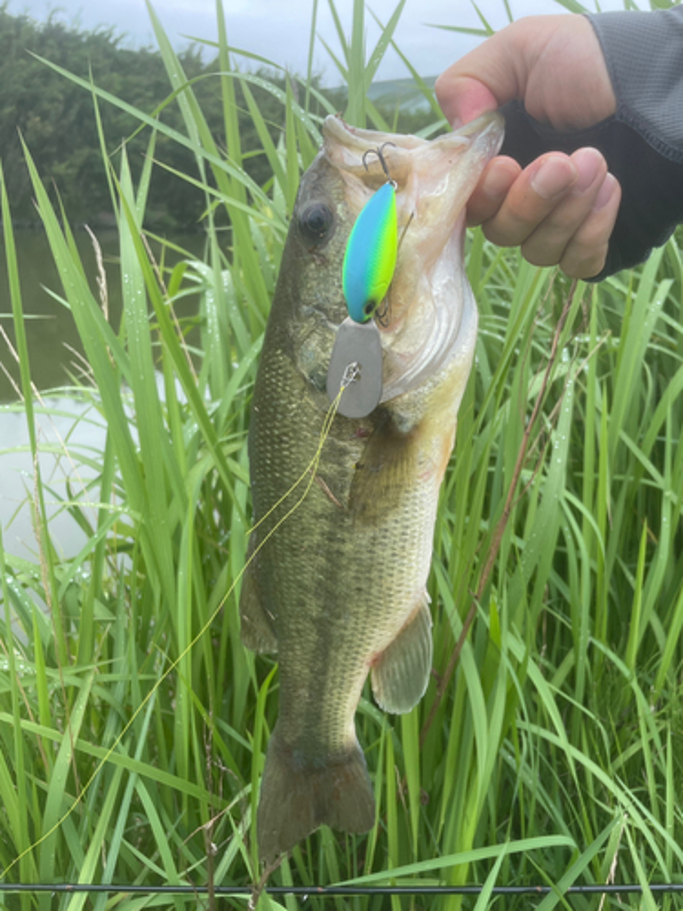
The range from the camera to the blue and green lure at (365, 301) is 36.7 cm.
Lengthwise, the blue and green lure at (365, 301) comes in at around 11.0 cm.
